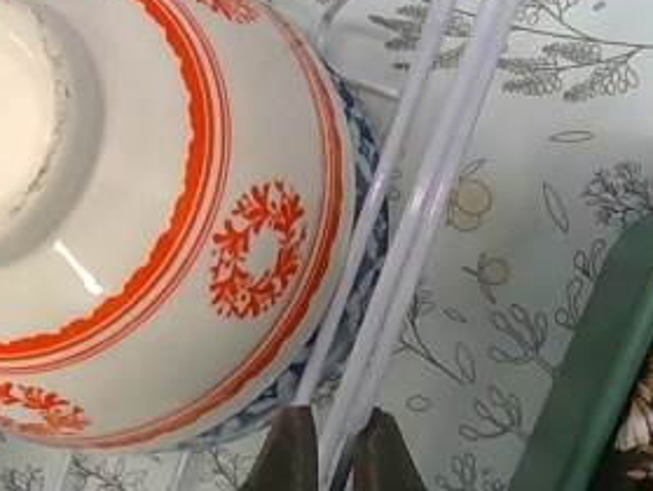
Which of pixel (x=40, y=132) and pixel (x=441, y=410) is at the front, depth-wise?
pixel (x=40, y=132)
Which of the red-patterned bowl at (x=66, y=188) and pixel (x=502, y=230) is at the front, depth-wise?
red-patterned bowl at (x=66, y=188)
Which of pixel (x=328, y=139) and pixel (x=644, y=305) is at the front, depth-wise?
pixel (x=644, y=305)
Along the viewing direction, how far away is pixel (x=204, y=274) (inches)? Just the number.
6.4
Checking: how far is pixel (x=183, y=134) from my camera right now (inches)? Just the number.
6.3
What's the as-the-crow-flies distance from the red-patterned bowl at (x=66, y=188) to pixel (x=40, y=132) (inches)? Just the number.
0.4
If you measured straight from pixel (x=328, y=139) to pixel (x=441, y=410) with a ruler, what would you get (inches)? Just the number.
3.9
